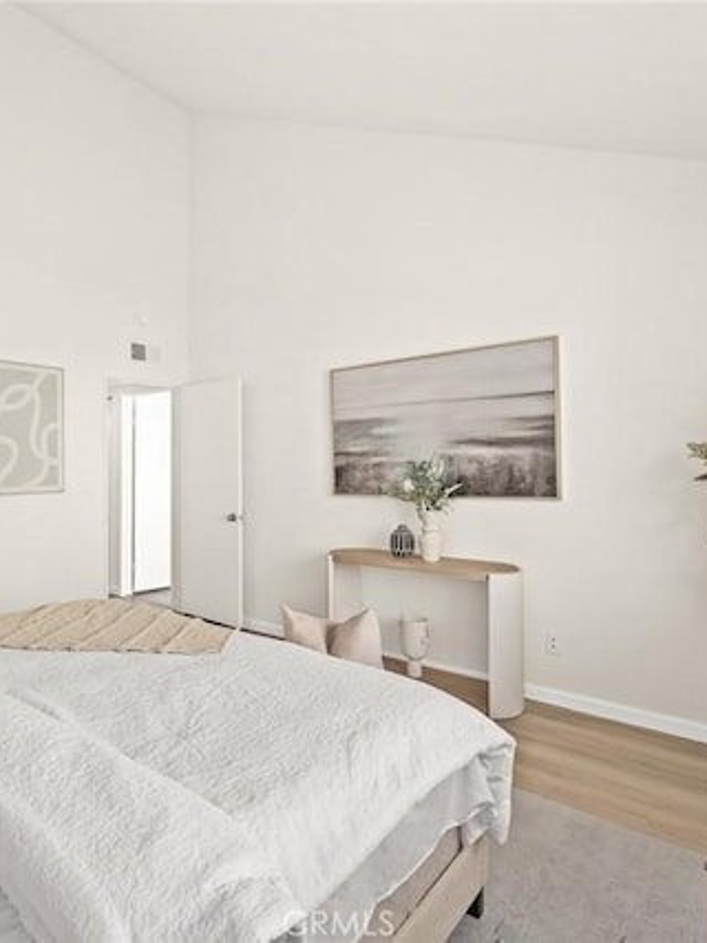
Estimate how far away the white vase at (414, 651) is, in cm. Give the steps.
Endpoints: (414, 617), (414, 678)
Actual size: about 36.0 cm
Size in the image = 678 - 617 = 61 px
Focal length: about 600 px
Depth = focal length * actual size / size in the image = 600 * 36.0 / 61 = 354.1 cm
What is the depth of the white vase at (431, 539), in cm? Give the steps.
Endpoints: (431, 510), (431, 563)
Actual size: about 30.6 cm
Size in the image = 563 - 510 = 53 px
Depth = focal length * actual size / size in the image = 600 * 30.6 / 53 = 346.4 cm
